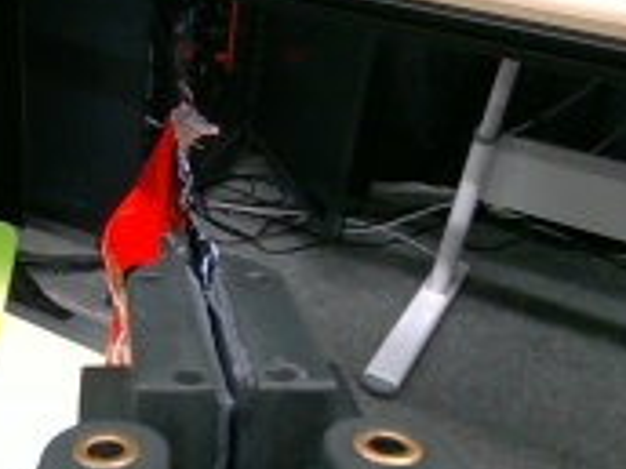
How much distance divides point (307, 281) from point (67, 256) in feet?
1.759

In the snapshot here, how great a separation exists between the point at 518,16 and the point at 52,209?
107.8 cm

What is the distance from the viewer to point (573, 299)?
192.5 cm

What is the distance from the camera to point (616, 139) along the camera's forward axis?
189.8 centimetres

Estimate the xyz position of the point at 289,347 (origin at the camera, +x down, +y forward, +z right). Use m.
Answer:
(0.012, 0.085, -0.003)

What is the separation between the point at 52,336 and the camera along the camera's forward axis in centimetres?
53.7

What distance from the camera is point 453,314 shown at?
179.3 cm

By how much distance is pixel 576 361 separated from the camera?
172.4 centimetres

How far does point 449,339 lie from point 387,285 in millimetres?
201

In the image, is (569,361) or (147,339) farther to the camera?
(569,361)

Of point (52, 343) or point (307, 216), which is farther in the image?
point (307, 216)

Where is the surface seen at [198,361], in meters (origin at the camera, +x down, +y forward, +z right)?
(0.013, 0.081, -0.012)

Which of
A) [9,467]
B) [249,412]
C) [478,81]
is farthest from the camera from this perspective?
[478,81]

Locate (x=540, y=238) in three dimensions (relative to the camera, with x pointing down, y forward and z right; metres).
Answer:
(0.013, 2.141, 0.545)

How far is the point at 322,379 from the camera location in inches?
3.13

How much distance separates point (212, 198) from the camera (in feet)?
6.733

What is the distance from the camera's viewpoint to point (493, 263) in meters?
2.000

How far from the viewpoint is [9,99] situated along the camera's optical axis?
61.70 inches

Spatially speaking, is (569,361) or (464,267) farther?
(464,267)

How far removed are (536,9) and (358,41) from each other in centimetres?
57.2

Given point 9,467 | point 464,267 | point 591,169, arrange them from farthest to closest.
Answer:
point 464,267 > point 591,169 > point 9,467

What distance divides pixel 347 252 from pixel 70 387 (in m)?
1.455
